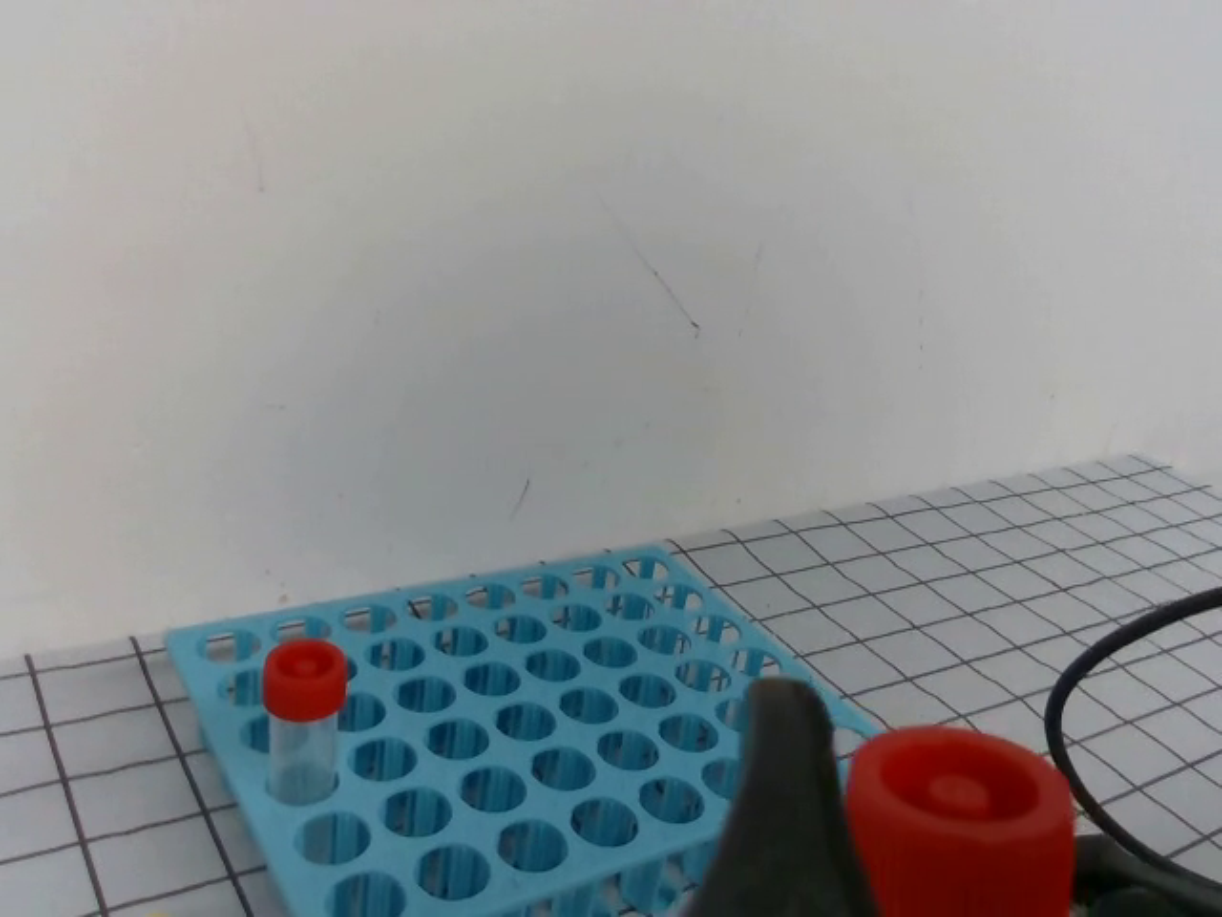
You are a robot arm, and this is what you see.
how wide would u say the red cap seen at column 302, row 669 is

1.2 in

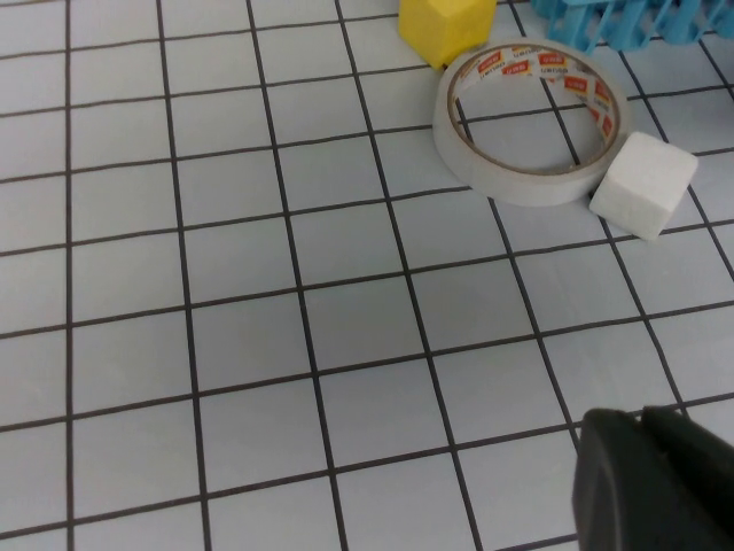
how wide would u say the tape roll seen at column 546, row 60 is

3.8 in

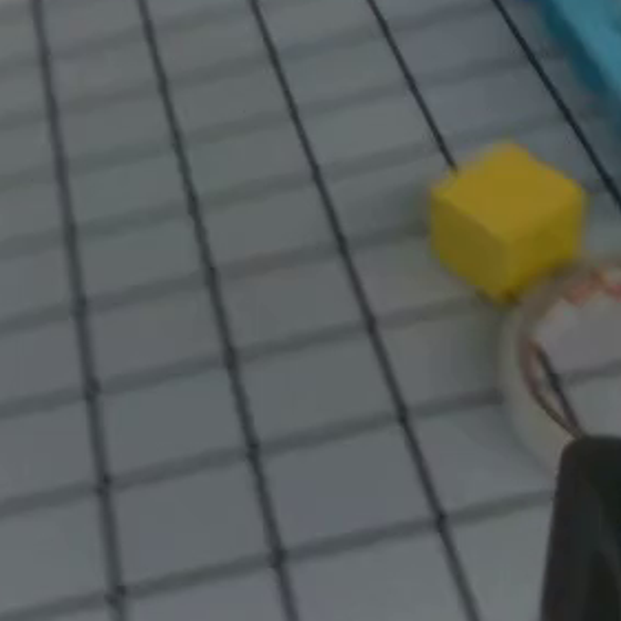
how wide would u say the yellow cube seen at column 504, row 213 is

2.1 in

